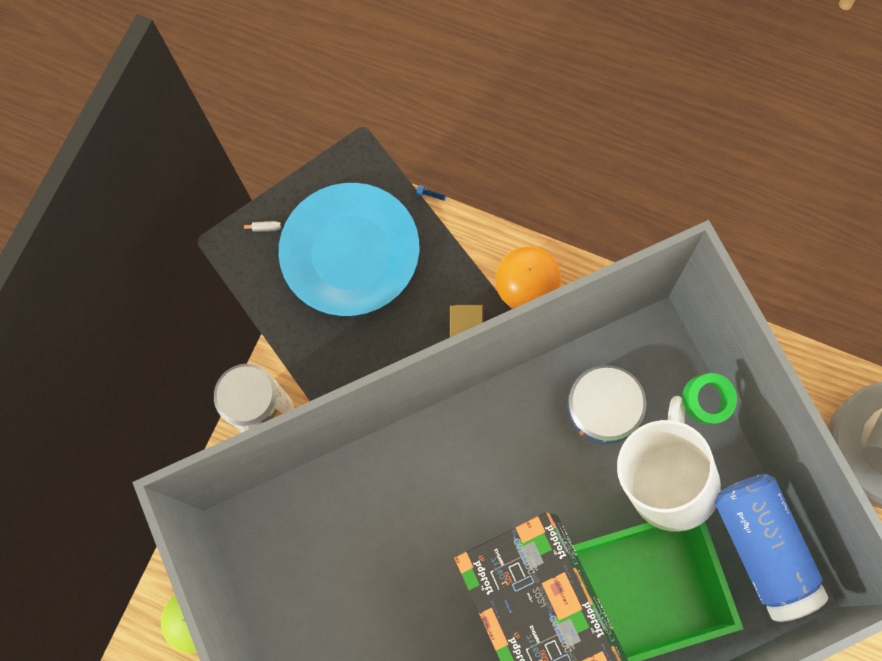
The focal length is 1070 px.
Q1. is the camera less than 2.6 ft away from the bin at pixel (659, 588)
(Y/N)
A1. N

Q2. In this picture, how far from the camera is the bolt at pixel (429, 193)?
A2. About 4.2 ft

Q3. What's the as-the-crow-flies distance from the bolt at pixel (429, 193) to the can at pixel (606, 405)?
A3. About 1.1 ft

